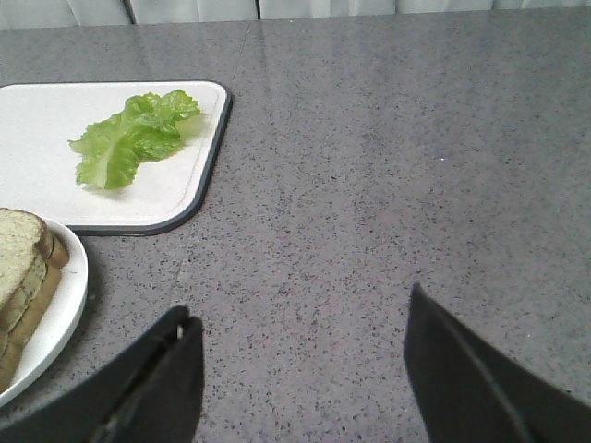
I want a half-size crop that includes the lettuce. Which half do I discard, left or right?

Right.

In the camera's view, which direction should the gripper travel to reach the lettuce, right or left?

Left.

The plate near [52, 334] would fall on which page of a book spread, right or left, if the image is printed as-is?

Left.

